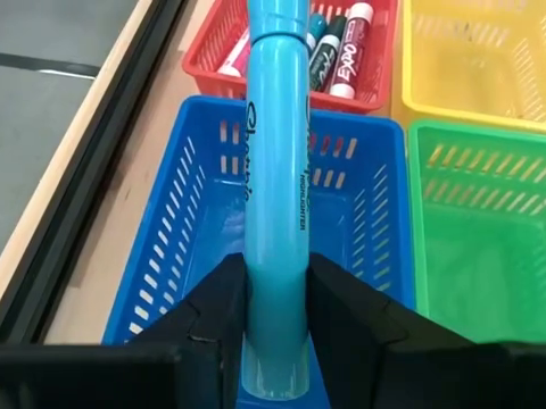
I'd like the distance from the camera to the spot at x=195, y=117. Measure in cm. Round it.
19 cm

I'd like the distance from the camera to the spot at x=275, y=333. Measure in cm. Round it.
9 cm

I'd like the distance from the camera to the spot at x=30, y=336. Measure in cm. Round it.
17 cm

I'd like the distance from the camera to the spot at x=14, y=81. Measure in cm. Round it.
141 cm

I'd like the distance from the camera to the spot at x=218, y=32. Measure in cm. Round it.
24 cm

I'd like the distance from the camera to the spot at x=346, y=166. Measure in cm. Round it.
21 cm

